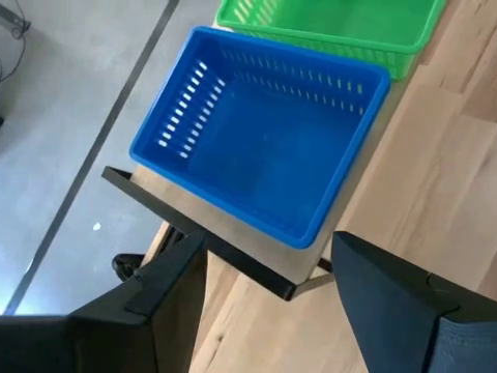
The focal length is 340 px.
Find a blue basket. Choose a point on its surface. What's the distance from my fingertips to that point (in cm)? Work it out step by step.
Where the fingertips would meet: pixel (275, 248), depth ≈ 11.0 cm
Blue basket: pixel (253, 134), depth ≈ 27.2 cm
Ahead = object depth - fingertip depth = 27.2 - 11.0 = 16.2 cm
Right of the fingertips ≈ -0.3 cm
Down from the fingertips ≈ -6.4 cm
Distance = √(ahead² + right² + down²) = √(16.2² + (-0.3)² + (-6.4)²) = 17.4 cm
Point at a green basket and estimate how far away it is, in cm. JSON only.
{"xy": [377, 31], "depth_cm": 25.9}
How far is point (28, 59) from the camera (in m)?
2.319
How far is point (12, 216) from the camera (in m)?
1.977
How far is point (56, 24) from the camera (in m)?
2.291
